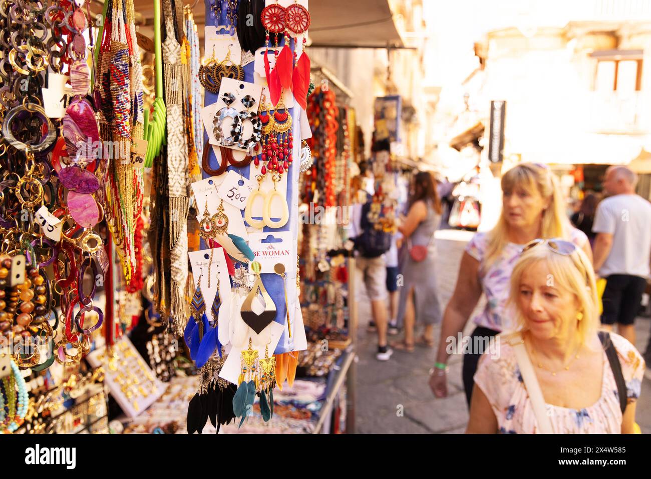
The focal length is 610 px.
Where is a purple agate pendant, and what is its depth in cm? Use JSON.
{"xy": [81, 132], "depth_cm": 65.7}
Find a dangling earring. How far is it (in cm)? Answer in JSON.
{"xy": [246, 383], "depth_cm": 70.6}
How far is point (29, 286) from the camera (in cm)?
67.1
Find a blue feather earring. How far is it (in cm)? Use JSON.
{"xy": [196, 321], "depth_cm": 73.1}
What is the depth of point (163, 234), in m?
0.770
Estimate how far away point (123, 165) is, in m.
0.709
